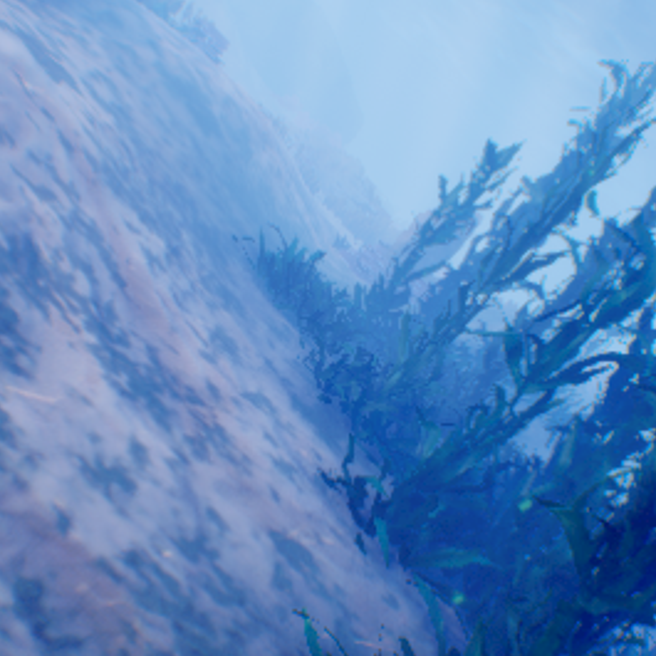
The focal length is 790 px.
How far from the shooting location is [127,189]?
332 inches

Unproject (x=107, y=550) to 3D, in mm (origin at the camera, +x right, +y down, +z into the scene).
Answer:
(-1217, 1237, 4320)

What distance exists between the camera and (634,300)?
6634 mm

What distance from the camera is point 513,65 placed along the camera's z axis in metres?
54.5

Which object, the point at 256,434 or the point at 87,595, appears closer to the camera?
the point at 87,595

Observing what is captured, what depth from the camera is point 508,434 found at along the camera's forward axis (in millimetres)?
6952

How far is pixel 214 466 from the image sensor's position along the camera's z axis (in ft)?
19.5

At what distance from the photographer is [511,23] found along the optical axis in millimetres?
45628

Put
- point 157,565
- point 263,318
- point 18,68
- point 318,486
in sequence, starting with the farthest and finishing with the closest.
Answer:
1. point 263,318
2. point 18,68
3. point 318,486
4. point 157,565

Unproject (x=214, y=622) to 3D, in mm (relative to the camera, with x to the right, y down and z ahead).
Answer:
(-652, 1689, 4463)

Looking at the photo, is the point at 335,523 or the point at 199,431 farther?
the point at 335,523

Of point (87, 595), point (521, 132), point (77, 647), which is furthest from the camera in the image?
point (521, 132)

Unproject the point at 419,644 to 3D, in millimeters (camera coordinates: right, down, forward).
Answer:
(690, 2410, 5928)

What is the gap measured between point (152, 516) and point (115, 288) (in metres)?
2.53

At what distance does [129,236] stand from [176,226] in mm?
1702

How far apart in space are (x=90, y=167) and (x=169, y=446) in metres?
3.41

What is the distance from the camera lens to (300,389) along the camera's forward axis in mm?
8917

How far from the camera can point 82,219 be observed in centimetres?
696

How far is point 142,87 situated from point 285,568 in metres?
8.86

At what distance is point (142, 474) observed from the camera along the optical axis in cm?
516

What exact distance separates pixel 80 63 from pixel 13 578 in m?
8.29

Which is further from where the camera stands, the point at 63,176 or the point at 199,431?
the point at 63,176

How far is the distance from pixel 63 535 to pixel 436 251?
17078mm
